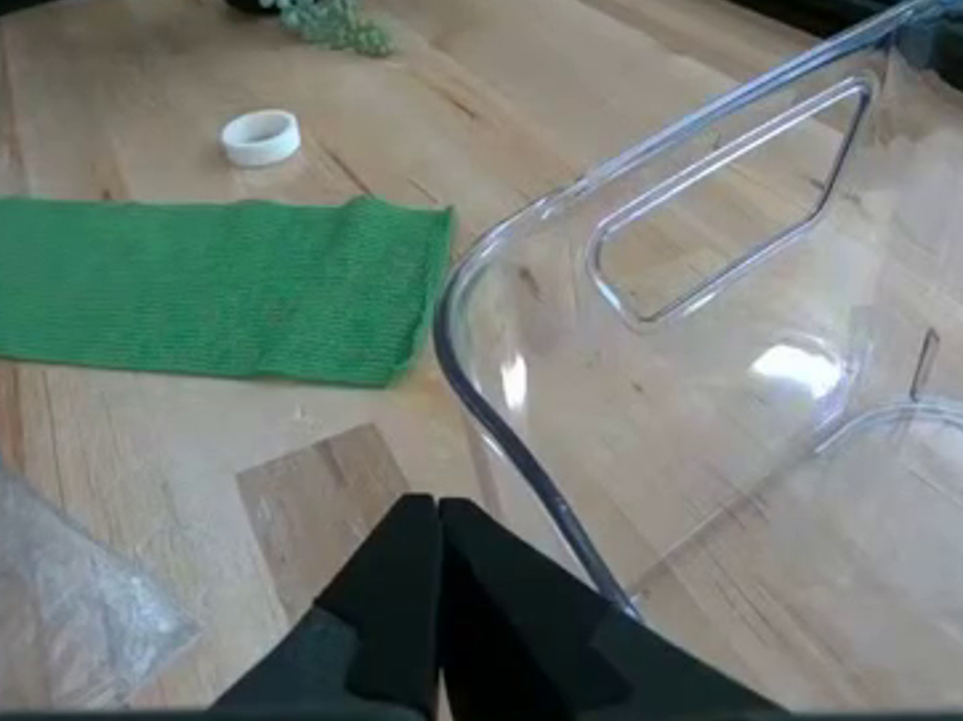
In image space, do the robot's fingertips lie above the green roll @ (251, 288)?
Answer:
no
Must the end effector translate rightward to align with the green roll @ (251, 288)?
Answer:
no
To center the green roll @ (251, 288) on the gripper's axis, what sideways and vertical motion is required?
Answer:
left: 0.050 metres, then down: 0.022 metres
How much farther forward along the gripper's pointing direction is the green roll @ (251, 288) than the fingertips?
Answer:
approximately 0.211 metres
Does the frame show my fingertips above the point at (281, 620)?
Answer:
yes
